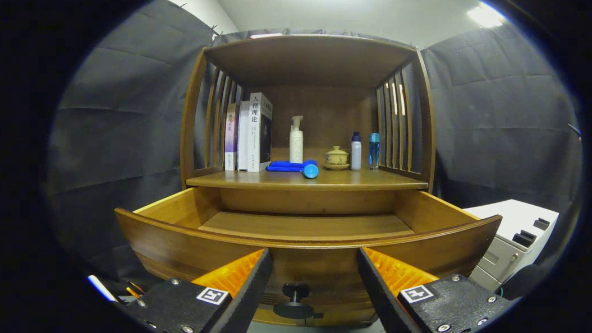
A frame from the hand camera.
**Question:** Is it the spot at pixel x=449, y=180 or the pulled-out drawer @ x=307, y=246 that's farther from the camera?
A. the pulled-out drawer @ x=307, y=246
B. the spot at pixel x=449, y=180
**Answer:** B. the spot at pixel x=449, y=180

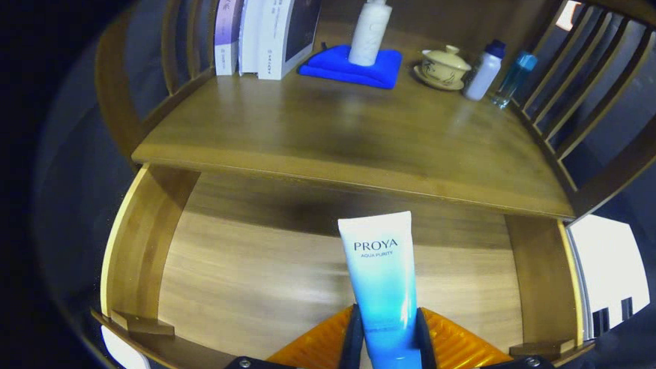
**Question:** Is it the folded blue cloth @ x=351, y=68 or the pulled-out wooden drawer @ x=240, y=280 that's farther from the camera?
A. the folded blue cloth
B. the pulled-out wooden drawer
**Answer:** A. the folded blue cloth

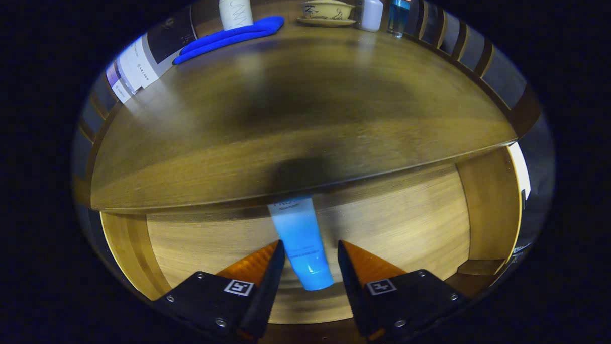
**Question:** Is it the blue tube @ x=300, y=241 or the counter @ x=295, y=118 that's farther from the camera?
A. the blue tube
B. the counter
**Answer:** B. the counter

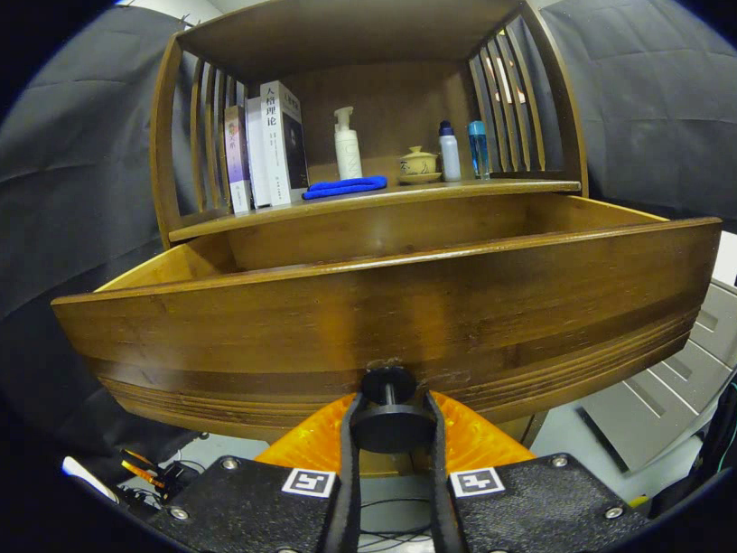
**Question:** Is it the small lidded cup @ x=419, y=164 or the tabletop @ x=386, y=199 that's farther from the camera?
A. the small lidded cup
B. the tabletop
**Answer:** A. the small lidded cup

